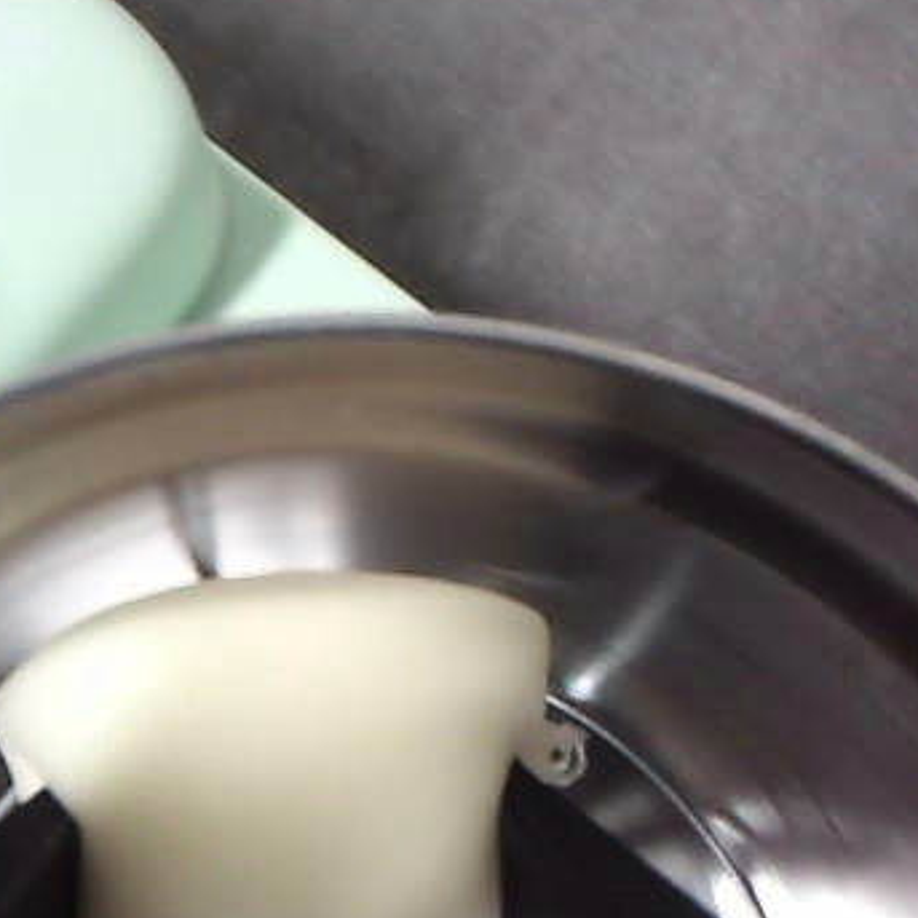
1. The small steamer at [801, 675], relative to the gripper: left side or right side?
Right.
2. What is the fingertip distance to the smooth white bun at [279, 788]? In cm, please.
2.6 cm.
